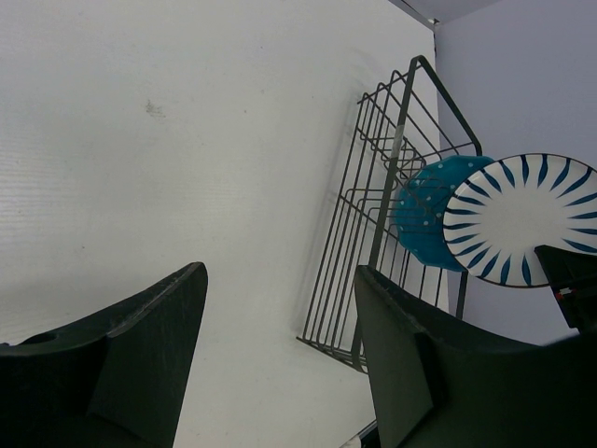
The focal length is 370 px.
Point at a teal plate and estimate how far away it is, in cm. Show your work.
Location: (424, 215)
Endpoints: (422, 262), (450, 157)
Apparent size = sqrt((450 - 422)^2 + (262 - 157)^2) = 109 px
Actual size ≈ 16.9 cm
Depth = focal length * actual size / apparent size = 370 * 16.9 / 109 = 57.4 cm
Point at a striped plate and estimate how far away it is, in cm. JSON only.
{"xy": [518, 219], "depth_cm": 44.3}
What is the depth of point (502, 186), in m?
0.44
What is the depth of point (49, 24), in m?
0.28
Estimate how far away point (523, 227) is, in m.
0.44
